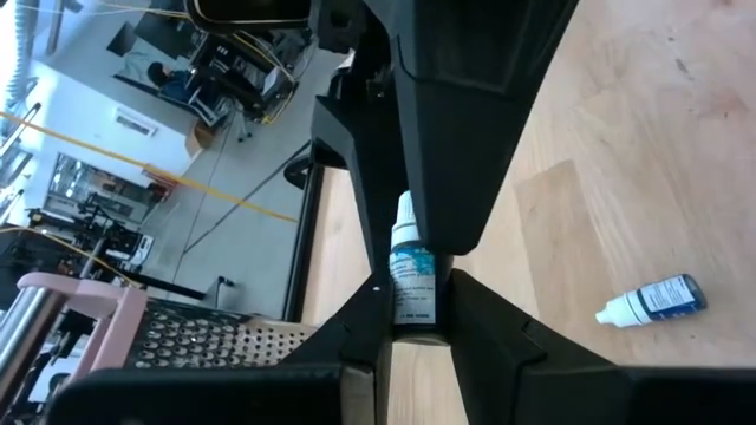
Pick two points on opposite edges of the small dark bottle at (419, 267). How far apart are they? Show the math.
Actual size ≈ 1.5 cm
Endpoints: (390, 266), (450, 269)
Apparent size = √((450 - 390)² + (269 - 266)²) = 60 px
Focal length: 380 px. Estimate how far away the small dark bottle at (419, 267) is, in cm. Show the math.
Distance = focal length · actual size / apparent size = 380 · 1.5 / 60 = 9.5 cm
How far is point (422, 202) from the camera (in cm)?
8.1
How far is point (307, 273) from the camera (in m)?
0.506
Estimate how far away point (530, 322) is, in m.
0.073
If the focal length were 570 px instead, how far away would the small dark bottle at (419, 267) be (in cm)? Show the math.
Distance = focal length · actual size / apparent size = 570 · 1.5 / 60 = 14.2 cm
